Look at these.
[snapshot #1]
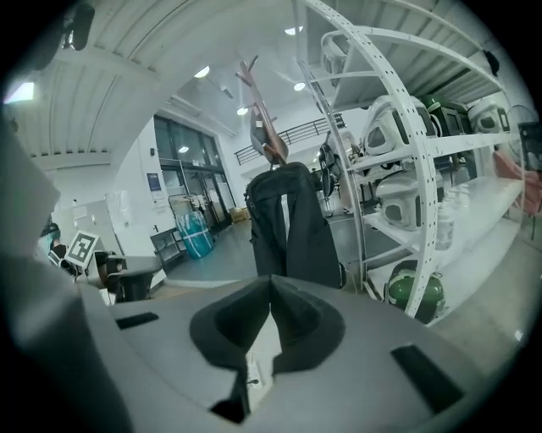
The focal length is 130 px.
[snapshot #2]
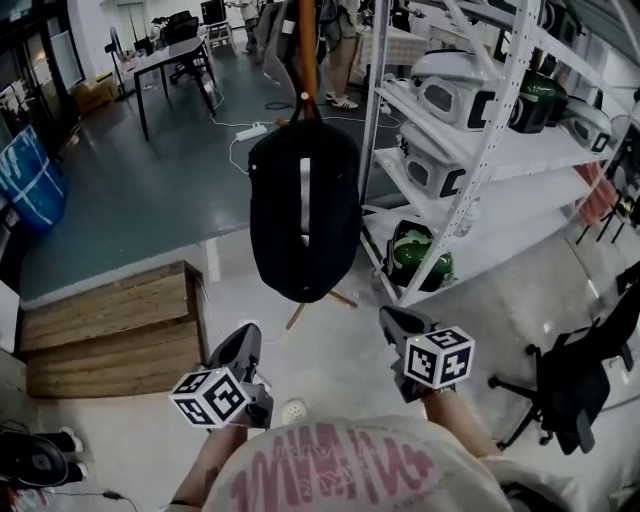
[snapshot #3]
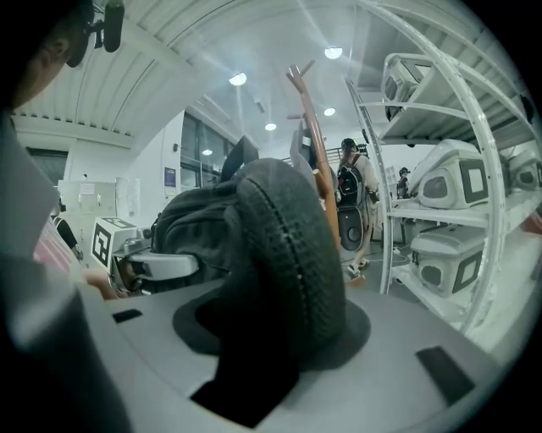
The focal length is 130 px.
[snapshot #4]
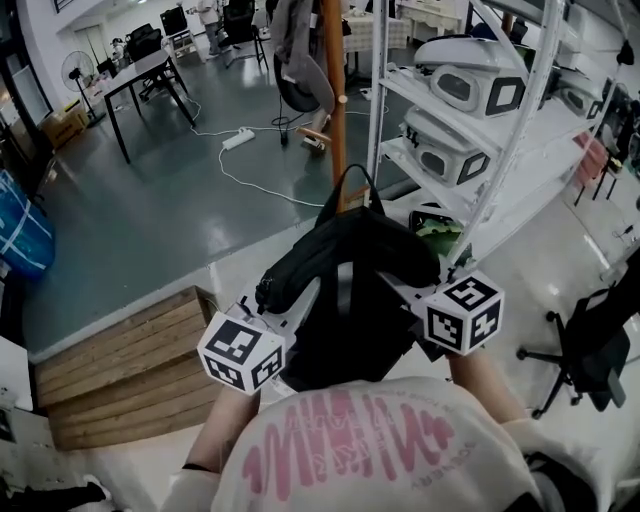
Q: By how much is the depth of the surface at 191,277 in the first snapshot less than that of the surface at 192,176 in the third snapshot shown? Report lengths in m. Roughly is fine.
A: 2.0 m
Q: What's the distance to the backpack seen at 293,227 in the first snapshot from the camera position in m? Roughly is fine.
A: ~0.4 m
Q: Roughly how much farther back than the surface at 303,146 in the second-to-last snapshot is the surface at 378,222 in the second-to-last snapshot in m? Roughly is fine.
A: ~1.1 m
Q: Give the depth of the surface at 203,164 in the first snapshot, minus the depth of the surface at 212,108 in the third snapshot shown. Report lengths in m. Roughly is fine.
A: 1.0 m
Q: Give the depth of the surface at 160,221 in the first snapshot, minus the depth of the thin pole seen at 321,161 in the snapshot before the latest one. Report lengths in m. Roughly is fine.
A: 2.0 m
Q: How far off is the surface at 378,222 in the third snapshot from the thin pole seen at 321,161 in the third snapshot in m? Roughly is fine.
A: ~1.8 m
